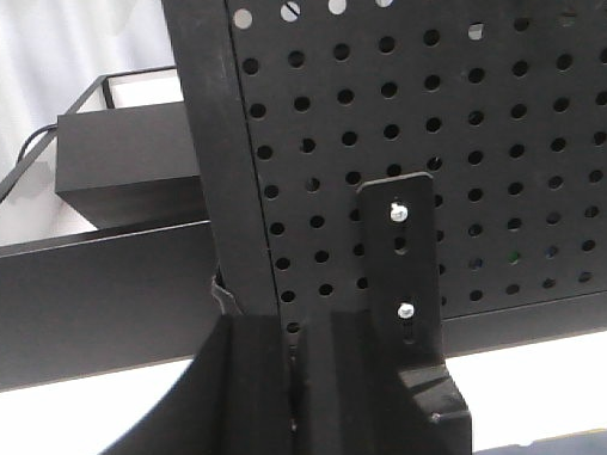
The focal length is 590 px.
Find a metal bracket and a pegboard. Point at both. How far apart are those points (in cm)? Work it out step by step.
Metal bracket: at (396, 204), depth ≈ 22.9 cm
Pegboard: at (391, 59), depth ≈ 20.8 cm
Offset in the image plane ≈ 5.2 cm
Depth offset = 22.9 - 20.8 = 2.1 cm
Total distance = √(offset in the image plane² + depth offset²) = √(5.2² + 2.1²) = 5.6 cm
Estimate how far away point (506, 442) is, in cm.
25.0
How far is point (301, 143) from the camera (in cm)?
21.7
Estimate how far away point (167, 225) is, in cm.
26.3
